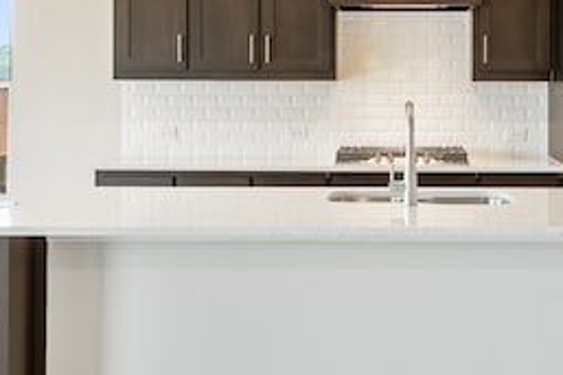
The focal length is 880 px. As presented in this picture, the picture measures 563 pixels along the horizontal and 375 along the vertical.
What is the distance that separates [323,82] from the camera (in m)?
5.45

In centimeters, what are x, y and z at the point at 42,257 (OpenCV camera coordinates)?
(-80, 23, 319)

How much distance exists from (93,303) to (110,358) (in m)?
0.20

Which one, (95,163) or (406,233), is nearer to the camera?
(406,233)

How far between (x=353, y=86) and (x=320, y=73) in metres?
0.37

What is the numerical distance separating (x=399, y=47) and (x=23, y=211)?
2931 millimetres

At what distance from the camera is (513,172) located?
472 centimetres

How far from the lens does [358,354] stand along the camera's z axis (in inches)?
121

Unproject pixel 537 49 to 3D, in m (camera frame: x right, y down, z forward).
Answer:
(1.49, -0.80, 4.97)

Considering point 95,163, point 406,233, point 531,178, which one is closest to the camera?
point 406,233

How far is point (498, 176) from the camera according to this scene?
4.78 meters

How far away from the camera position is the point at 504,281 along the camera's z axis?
299 centimetres

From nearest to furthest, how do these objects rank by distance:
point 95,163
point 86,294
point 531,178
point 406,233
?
point 406,233 → point 86,294 → point 531,178 → point 95,163

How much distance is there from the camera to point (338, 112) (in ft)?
17.9

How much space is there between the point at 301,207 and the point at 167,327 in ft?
1.98

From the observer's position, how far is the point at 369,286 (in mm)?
3058

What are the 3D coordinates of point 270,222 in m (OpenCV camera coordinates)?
(-0.03, 0.11, 2.82)

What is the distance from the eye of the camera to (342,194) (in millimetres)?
3547

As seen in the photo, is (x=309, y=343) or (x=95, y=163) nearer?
(x=309, y=343)

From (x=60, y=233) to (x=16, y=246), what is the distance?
27cm

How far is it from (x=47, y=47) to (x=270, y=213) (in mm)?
3131

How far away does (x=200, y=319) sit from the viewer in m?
3.12

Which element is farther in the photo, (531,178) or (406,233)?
(531,178)
